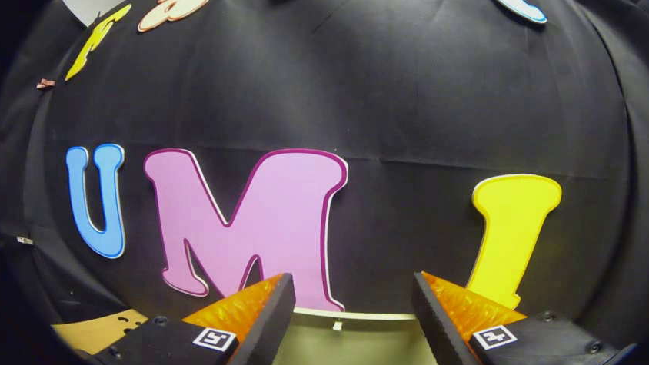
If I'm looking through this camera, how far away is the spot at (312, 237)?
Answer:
About 0.314 meters
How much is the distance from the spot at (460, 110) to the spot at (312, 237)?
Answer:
About 0.269 meters
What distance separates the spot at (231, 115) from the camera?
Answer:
About 0.327 meters
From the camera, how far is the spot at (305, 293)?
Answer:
About 0.326 meters
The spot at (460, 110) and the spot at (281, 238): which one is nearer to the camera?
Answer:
The spot at (460, 110)
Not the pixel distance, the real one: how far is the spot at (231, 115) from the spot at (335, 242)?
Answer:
About 0.248 meters
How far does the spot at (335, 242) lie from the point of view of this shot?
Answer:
About 0.311 meters
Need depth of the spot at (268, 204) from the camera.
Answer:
About 0.321 meters
